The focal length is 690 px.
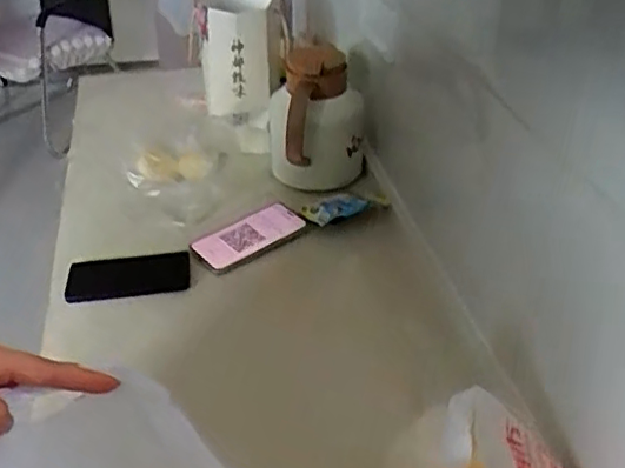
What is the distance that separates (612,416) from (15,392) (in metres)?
0.558

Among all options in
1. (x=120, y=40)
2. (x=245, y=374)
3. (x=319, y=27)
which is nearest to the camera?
(x=245, y=374)

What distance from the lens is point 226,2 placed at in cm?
95.9

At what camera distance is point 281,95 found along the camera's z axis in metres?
0.924

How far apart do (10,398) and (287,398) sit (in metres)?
0.447

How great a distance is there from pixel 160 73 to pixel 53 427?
0.927 meters

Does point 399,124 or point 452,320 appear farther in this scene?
point 399,124

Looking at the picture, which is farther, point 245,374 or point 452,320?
point 245,374

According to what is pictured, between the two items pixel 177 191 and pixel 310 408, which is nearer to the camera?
pixel 310 408

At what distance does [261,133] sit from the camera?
1.007 meters

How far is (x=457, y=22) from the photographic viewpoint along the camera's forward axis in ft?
2.174

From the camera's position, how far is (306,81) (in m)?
0.866

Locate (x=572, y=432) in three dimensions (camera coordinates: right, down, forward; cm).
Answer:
(26.7, 20.4, 72.1)

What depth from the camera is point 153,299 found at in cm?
89.3

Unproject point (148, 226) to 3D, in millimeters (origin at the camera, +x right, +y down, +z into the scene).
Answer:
(-226, -11, 955)

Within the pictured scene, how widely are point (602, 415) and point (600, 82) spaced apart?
0.433m

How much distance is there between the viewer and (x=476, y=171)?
1106 millimetres

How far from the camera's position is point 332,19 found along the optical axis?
0.984 metres

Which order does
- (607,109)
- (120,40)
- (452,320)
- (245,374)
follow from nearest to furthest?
(452,320) → (245,374) → (607,109) → (120,40)

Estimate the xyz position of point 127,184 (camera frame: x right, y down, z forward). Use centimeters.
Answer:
(-26.7, -7.2, 99.9)

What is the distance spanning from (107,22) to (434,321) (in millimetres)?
1692

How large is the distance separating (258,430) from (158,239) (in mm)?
295

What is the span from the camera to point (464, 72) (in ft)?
2.554
